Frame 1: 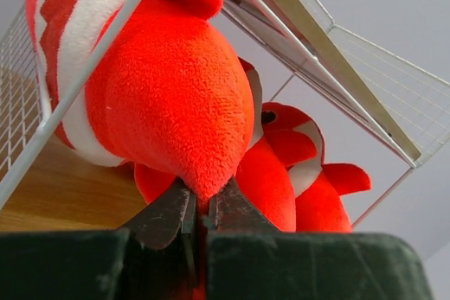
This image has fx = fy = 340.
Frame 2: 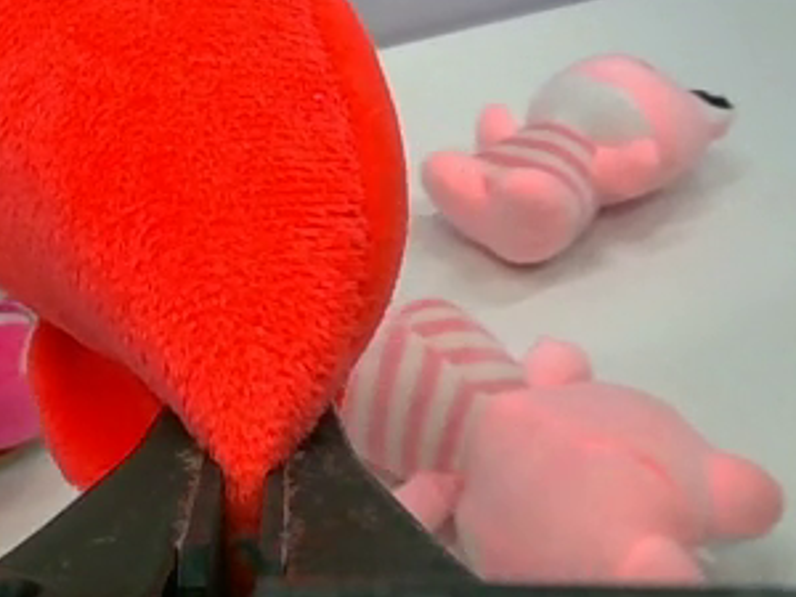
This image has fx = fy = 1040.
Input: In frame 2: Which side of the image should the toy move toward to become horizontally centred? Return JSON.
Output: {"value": "left"}
